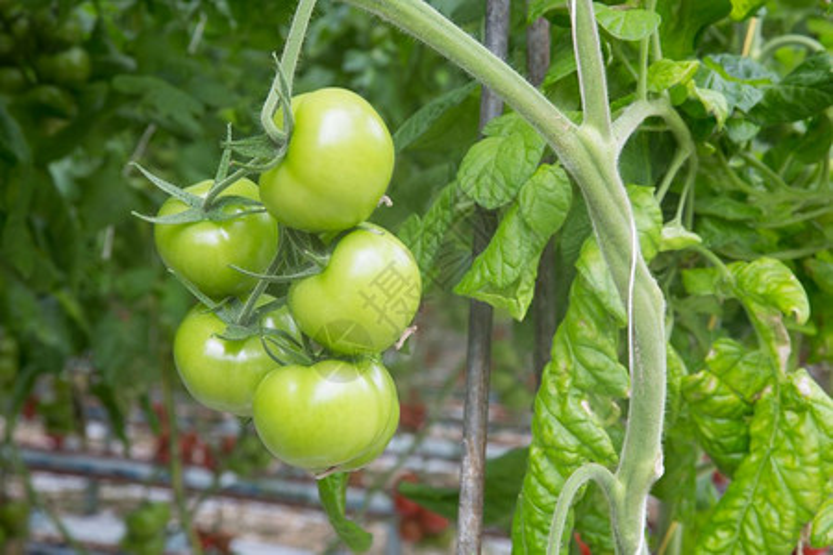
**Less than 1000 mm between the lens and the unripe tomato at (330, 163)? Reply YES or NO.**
YES

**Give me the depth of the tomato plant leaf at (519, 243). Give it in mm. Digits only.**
793

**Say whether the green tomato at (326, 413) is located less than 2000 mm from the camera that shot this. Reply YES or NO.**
YES

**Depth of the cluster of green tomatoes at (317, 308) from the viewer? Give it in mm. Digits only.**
664

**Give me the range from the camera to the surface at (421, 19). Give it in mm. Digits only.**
669

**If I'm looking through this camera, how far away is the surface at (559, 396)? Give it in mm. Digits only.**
795

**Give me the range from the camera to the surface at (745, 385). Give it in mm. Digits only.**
853

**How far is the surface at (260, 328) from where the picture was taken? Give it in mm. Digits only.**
693

